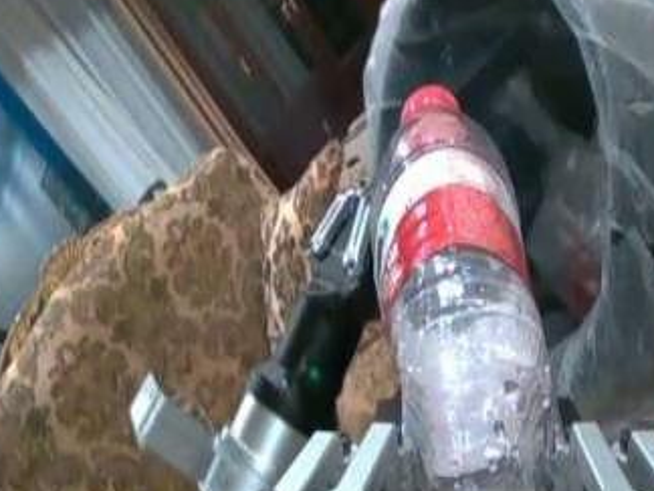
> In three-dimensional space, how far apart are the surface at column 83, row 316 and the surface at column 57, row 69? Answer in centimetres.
231.4 centimetres
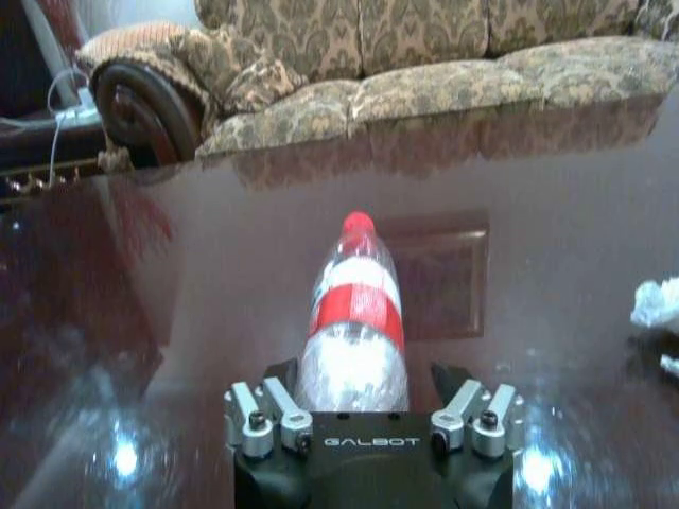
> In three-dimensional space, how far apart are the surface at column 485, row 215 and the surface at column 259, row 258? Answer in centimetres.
25.5 centimetres
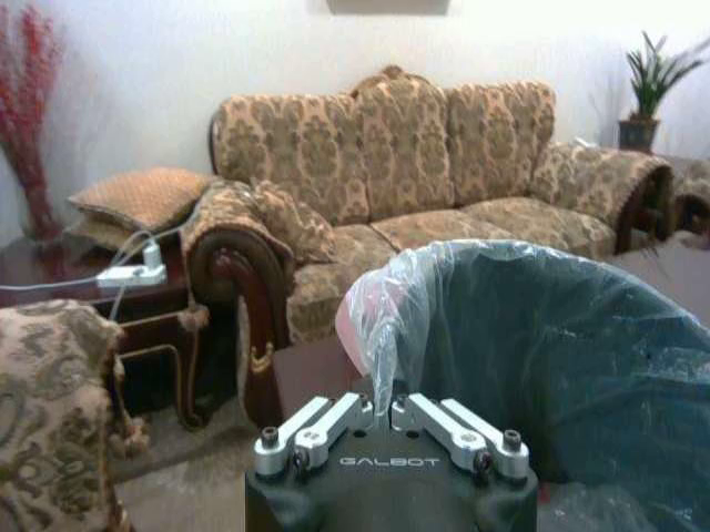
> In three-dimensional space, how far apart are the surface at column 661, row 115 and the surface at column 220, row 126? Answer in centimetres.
347.5 centimetres
